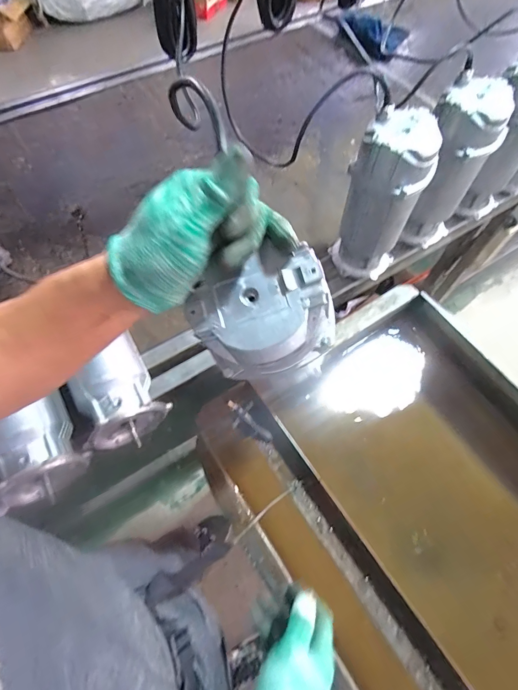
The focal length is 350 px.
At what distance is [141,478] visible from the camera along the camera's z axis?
4.030 feet

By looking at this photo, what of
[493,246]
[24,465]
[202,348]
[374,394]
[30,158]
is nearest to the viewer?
[24,465]

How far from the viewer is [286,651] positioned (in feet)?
1.143

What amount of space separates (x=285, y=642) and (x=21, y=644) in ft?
0.832

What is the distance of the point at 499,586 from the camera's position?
0.675 meters

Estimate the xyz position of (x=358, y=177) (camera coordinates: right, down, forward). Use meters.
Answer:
(0.175, -0.294, 0.619)

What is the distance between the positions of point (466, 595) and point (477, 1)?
2.281m

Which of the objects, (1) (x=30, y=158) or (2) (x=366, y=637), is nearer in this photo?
(2) (x=366, y=637)

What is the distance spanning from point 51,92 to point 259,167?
74.5 centimetres

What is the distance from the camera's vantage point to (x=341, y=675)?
502 mm

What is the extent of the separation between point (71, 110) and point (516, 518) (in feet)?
5.307

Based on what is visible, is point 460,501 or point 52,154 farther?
point 52,154

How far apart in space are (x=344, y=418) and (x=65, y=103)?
1.259 m

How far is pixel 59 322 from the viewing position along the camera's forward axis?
284 millimetres

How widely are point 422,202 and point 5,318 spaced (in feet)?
2.473

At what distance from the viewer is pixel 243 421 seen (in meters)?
0.625

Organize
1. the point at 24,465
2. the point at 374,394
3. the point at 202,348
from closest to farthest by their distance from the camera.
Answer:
the point at 24,465, the point at 202,348, the point at 374,394

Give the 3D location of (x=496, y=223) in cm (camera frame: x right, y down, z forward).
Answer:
(73.6, -37.7, 110.0)

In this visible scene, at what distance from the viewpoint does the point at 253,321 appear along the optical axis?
11.70 inches

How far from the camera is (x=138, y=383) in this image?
1.930 feet

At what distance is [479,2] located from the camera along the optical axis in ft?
5.226

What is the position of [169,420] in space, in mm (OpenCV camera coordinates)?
(-371, 312, 1463)
